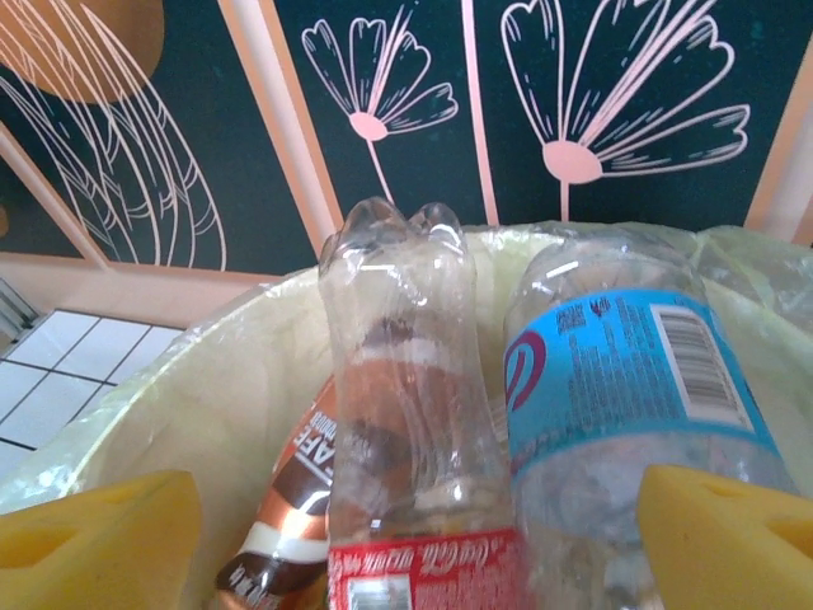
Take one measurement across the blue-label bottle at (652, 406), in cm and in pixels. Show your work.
Physical size ≈ 6.9 cm
Edge pixels: (511, 471), (740, 367)
Apparent size = √((740 - 511)² + (471 - 367)²) = 252 px
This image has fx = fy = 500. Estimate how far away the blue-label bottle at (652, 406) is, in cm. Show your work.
Distance = focal length · physical size / apparent size = 500 · 6.9 / 252 = 13.7 cm
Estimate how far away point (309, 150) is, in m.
0.406
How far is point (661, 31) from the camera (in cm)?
27.5
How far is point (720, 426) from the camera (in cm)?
11.6
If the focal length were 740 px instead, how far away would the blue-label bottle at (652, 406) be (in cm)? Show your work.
Distance = focal length · physical size / apparent size = 740 · 6.9 / 252 = 20.3 cm
